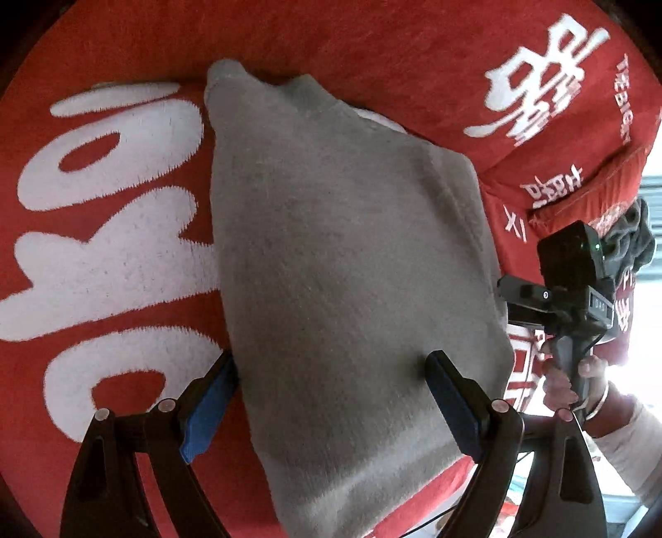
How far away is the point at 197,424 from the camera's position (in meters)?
0.067

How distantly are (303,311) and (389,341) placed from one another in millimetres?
41

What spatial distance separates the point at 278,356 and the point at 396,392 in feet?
0.181

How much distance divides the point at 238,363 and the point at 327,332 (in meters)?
0.043

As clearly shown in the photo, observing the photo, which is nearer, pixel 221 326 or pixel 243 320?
pixel 243 320

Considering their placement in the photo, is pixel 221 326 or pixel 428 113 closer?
pixel 221 326

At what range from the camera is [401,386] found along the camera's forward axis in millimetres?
106

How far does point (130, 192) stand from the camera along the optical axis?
0.101 m

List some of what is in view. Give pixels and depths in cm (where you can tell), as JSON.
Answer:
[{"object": "grey fleecy garment", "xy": [351, 269], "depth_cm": 10.7}, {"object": "red sofa cover", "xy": [104, 269]}]

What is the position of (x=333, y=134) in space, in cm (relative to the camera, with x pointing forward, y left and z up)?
(13.2, -0.1, 8.6)

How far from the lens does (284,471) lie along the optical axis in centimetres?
9.0

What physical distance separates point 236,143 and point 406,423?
0.499ft

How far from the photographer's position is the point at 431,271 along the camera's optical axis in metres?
0.134

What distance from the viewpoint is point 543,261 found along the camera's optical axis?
22.5cm

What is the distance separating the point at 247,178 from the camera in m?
0.097

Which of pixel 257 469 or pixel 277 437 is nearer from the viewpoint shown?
pixel 277 437

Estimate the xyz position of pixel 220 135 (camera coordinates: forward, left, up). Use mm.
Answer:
(99, 53, 69)

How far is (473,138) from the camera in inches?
7.75
